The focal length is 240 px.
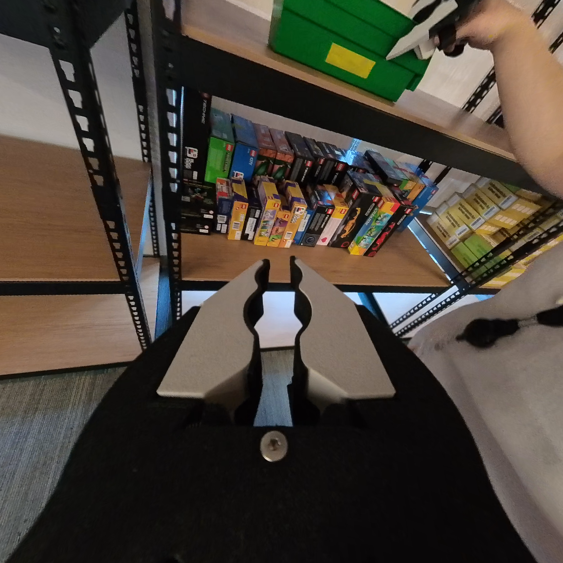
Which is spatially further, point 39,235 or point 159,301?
point 159,301

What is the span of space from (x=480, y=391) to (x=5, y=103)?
138.0 centimetres

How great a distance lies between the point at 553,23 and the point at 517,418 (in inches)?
58.36

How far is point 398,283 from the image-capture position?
3.264ft

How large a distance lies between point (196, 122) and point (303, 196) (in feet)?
1.240

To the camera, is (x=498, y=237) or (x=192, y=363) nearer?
(x=192, y=363)

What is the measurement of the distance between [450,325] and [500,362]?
0.064 meters

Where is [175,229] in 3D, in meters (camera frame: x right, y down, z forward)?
(-0.245, -0.120, 0.545)

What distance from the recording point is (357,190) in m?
0.818

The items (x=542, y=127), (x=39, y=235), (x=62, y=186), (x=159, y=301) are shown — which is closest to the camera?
(x=542, y=127)

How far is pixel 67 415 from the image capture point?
919 millimetres

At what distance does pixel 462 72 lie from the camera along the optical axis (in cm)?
95.2

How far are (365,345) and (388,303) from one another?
186.4cm

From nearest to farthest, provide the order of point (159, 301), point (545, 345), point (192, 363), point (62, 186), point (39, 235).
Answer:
1. point (192, 363)
2. point (545, 345)
3. point (39, 235)
4. point (62, 186)
5. point (159, 301)

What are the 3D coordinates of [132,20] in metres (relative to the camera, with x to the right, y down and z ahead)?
(-0.416, -0.728, 0.660)

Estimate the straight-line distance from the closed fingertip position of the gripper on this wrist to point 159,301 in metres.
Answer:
1.263

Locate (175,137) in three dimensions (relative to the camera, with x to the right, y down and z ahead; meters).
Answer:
(-0.177, -0.240, 0.394)

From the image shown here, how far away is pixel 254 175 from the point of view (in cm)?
84.3

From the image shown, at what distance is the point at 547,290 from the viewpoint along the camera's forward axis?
0.809 ft

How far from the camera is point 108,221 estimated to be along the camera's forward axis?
476mm

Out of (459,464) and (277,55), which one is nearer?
(459,464)

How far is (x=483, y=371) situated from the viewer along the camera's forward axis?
257mm

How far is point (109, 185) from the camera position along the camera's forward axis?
421mm

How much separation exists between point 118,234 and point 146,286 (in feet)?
2.757

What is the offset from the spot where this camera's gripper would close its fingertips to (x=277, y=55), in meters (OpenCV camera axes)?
(-0.005, -0.358, 0.236)

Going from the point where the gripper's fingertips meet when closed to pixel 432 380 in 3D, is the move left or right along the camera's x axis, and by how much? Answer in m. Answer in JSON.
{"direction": "right", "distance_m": 0.044}

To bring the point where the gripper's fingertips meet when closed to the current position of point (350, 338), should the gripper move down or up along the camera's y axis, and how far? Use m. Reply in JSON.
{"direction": "down", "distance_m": 0.034}
